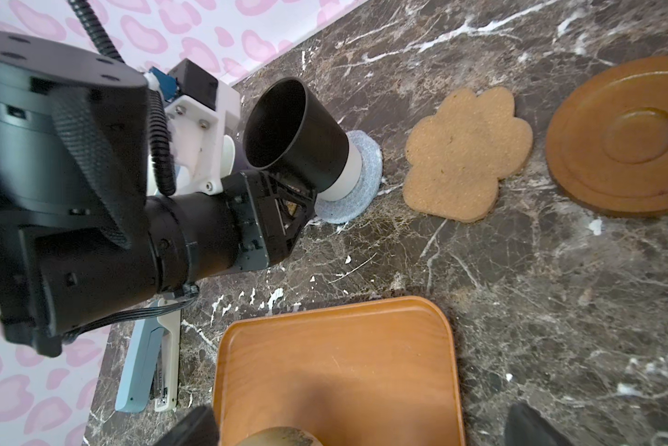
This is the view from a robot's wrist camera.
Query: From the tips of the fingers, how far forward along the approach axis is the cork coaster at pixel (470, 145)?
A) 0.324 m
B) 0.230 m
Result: B
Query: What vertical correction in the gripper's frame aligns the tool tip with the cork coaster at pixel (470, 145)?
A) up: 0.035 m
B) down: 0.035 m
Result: A
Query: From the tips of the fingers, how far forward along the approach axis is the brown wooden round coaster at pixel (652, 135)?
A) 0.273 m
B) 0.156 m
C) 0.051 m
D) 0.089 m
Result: B
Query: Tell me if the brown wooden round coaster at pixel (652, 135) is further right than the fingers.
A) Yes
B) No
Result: A
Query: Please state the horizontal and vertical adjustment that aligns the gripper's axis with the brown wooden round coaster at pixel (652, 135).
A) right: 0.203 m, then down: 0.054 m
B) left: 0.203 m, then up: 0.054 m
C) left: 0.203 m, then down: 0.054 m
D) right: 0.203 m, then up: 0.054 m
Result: D
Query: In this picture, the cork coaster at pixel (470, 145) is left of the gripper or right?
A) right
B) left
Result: A
